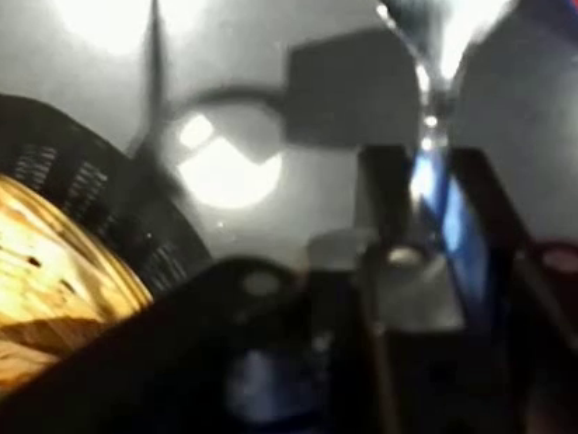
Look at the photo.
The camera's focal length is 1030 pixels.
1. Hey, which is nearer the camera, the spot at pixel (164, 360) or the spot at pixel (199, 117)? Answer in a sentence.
The spot at pixel (164, 360) is in front.
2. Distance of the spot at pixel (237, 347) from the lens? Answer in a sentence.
The spot at pixel (237, 347) sits about 111 millimetres away.
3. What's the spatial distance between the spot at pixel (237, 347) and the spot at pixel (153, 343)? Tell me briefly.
approx 9 millimetres
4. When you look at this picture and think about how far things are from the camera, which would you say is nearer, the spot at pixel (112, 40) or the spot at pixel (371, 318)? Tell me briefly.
Should be the spot at pixel (371, 318).
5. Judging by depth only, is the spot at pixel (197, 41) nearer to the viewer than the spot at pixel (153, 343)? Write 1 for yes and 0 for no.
0
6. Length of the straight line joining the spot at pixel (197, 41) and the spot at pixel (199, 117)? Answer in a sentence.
They're about 25 millimetres apart.
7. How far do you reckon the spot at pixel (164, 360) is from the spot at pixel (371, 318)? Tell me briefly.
~24 millimetres
